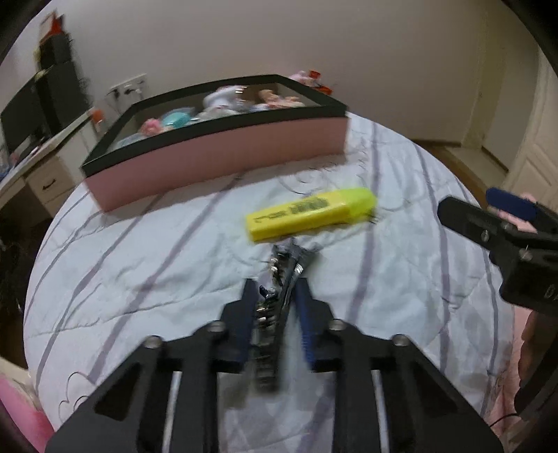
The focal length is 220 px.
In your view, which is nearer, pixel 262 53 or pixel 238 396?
pixel 238 396

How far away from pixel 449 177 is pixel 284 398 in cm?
29.4

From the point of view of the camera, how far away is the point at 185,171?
0.185m

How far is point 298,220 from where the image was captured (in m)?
0.149

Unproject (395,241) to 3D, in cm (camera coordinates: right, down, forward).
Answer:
(9.2, 0.9, 14.4)

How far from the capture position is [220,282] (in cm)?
12.8

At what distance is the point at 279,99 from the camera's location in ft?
0.801

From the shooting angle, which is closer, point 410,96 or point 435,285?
point 435,285

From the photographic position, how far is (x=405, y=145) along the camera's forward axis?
247 millimetres

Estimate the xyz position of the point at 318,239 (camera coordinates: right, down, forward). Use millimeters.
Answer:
(32, 7, 149)

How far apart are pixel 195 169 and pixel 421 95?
87.59 inches

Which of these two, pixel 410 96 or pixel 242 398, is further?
pixel 410 96

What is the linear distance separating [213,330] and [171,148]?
156 millimetres

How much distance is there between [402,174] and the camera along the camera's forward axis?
0.652ft

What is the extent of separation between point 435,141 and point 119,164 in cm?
278.1

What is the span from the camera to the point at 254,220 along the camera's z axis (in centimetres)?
15.0

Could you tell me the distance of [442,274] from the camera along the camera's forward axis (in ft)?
0.394

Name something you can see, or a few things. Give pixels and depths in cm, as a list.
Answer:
- black jewelled hair clip (282, 275): 12.4 cm
- striped bedspread (139, 265): 13.4 cm
- yellow highlighter (310, 213): 15.0 cm
